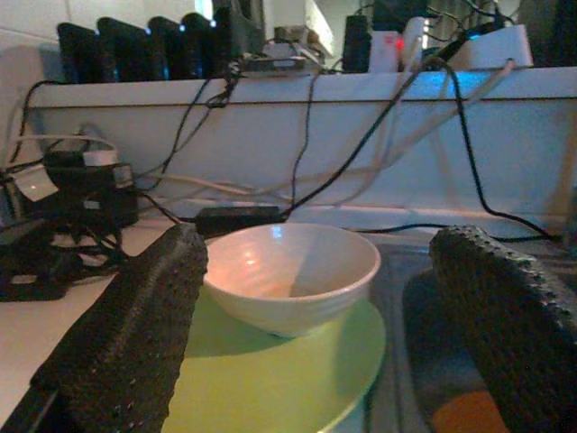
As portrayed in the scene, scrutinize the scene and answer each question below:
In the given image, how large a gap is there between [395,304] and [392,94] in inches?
10.99

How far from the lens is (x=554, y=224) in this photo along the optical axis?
19.57 inches

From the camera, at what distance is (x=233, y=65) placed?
1.637 ft

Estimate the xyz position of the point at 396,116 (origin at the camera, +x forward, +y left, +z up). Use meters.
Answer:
(0.499, -0.147, 0.143)

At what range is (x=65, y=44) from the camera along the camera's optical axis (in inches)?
25.51

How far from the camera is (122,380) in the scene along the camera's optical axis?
6.1 cm

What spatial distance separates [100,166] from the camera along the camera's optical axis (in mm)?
574

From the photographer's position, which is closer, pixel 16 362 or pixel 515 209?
pixel 16 362

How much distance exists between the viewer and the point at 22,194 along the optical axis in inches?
20.86

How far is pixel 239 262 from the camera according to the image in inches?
14.26

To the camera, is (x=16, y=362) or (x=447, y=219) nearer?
(x=16, y=362)

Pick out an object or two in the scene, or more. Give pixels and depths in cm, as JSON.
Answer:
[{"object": "bowl", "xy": [294, 275], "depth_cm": 38.5}]

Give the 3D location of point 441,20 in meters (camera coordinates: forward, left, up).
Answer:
(0.517, -0.218, 0.288)

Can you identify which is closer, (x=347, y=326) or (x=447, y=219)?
(x=347, y=326)

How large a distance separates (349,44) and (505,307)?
1.846ft

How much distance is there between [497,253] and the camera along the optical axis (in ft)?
0.257

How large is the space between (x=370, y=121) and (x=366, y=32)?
0.149 m

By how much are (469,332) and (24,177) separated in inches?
24.46
